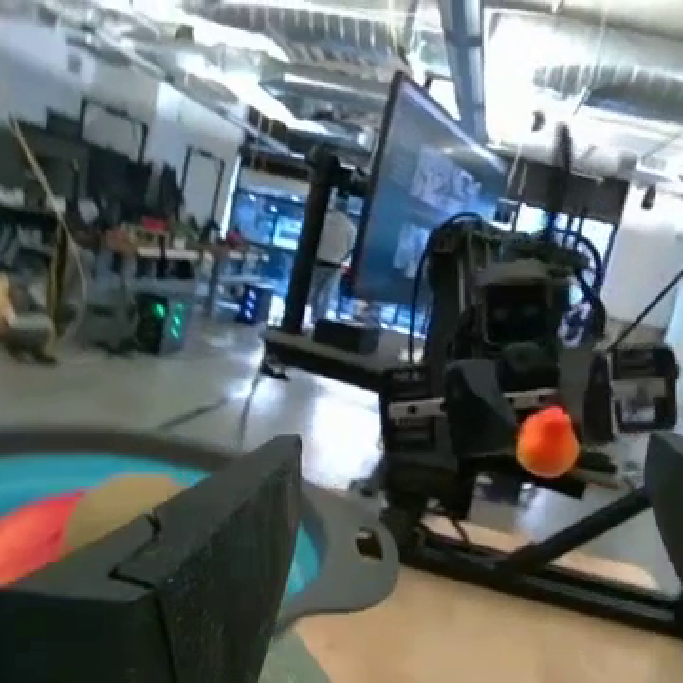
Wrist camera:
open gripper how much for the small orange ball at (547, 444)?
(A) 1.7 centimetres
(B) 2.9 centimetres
(B)
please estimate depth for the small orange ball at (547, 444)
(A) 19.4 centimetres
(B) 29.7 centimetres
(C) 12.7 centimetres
(B)
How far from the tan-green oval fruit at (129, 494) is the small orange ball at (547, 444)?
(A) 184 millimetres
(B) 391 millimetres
(A)
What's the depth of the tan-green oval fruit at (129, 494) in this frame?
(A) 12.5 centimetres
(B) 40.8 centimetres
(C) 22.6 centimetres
(C)
